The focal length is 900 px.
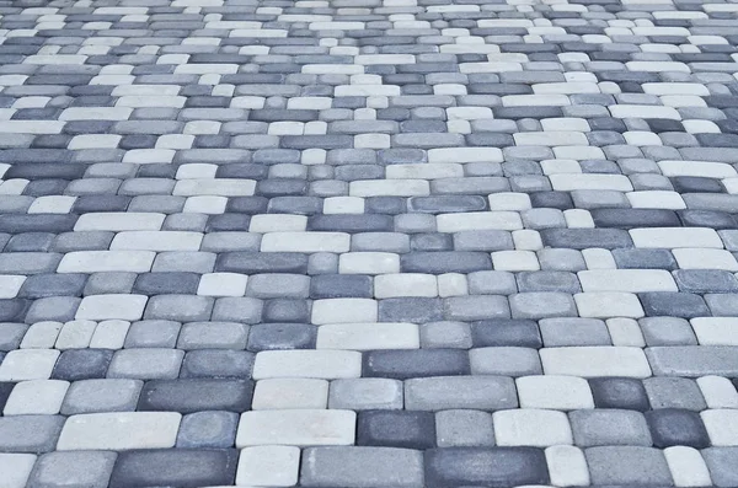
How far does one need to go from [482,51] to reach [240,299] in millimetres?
2915

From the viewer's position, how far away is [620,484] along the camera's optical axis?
249cm

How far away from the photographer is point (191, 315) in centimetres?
321

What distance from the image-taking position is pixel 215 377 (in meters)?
2.92

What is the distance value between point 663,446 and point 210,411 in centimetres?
136

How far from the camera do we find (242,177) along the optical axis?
4.15 m

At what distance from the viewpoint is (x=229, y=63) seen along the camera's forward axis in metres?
5.43

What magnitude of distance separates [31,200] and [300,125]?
54.6 inches

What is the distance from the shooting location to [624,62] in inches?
212

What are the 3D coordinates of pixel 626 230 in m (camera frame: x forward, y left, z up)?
(3.71, -1.06, 0.06)

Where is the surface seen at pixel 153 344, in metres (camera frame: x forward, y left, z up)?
(3.07, 0.74, -0.34)

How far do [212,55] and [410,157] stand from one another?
184 cm

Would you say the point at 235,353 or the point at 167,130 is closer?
the point at 235,353

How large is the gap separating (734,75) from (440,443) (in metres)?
3.55

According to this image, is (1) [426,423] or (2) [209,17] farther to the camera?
(2) [209,17]

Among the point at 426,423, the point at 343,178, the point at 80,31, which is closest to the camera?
the point at 426,423

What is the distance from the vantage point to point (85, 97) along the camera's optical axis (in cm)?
498

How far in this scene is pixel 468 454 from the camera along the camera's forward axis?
8.55 feet

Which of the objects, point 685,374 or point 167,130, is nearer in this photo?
point 685,374

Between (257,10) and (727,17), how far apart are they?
3.22 metres

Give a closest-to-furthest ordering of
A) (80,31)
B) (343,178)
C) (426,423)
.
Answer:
(426,423) → (343,178) → (80,31)

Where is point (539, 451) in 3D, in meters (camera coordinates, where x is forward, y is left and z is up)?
(2.61, -0.49, -0.60)

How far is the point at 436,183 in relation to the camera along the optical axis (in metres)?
4.07
